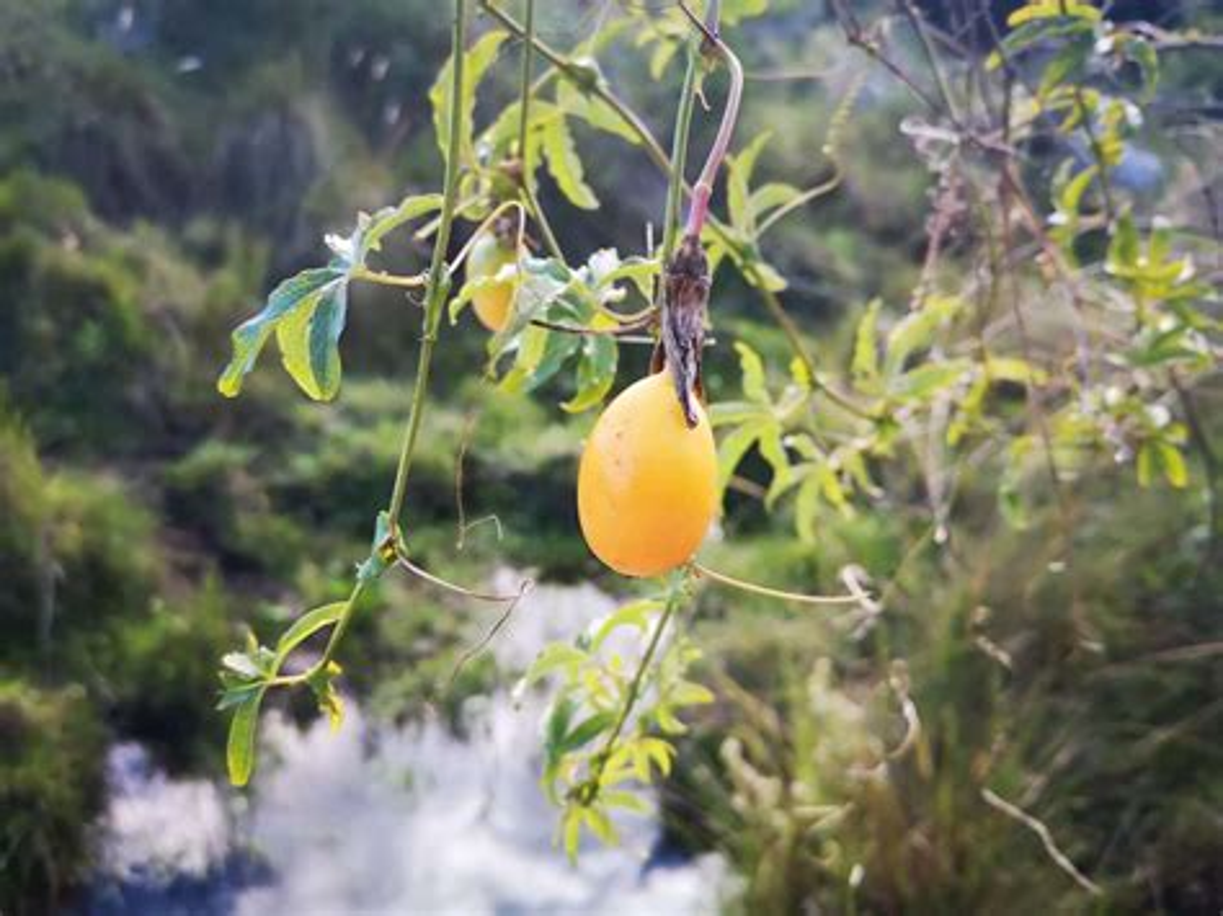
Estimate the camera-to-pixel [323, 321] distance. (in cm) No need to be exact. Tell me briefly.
The depth is 54 cm.

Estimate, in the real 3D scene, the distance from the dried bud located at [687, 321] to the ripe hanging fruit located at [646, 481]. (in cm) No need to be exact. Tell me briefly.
Best guess: 4 cm.

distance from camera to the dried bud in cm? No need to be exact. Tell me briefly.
It's about 49 cm away.

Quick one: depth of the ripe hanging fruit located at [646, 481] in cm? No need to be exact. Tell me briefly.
The ripe hanging fruit located at [646, 481] sits about 49 cm away.

